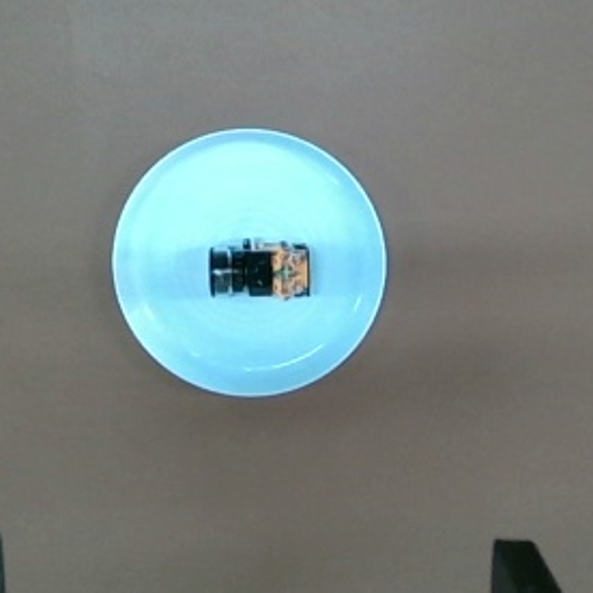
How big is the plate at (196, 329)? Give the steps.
Physical size ≈ 18.6 cm
Edge pixels: (112, 263), (385, 263)
Size in pixels = 385 − 112 = 273 px
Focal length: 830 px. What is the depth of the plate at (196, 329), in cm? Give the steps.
Distance = focal length × physical size / size in pixels = 830 × 18.6 / 273 = 56.5 cm
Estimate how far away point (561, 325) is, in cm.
59.8
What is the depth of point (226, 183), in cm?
57.4
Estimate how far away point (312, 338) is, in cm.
59.3
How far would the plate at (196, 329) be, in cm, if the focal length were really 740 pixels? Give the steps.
Distance = focal length × physical size / size in pixels = 740 × 18.6 / 273 = 50.4 cm
